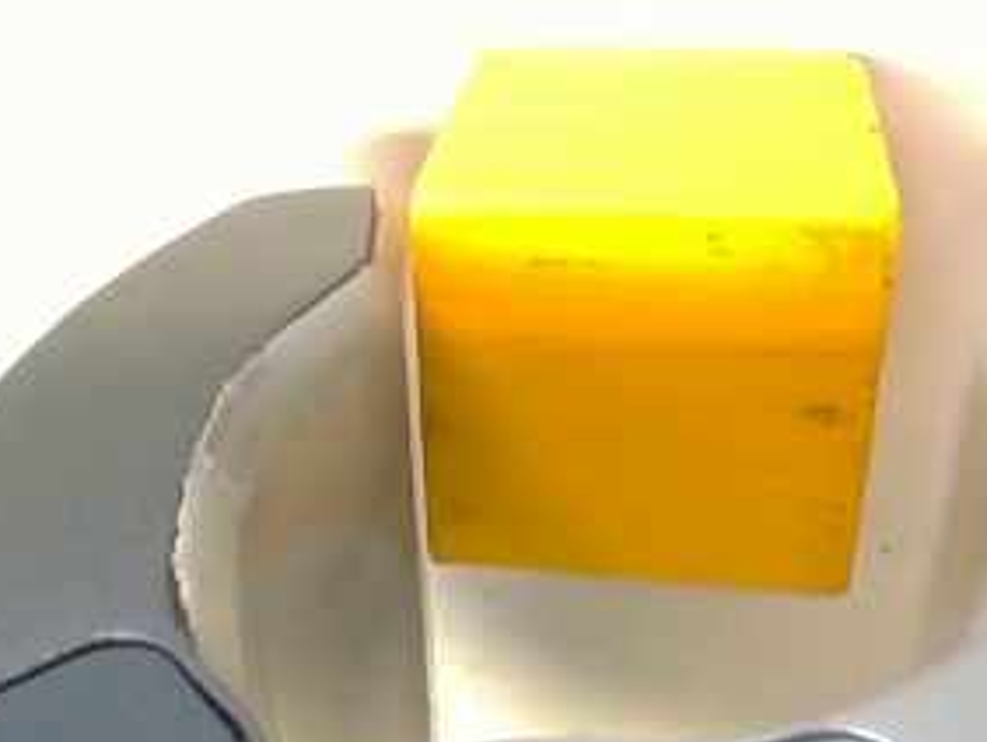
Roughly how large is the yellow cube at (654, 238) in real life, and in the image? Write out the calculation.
Actual size ≈ 4.8 cm
Endpoints: (654, 54), (654, 579)
Apparent size = 579 − 54 = 525 px
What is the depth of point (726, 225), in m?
0.098
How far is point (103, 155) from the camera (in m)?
0.153
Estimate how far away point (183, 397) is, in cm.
8.9
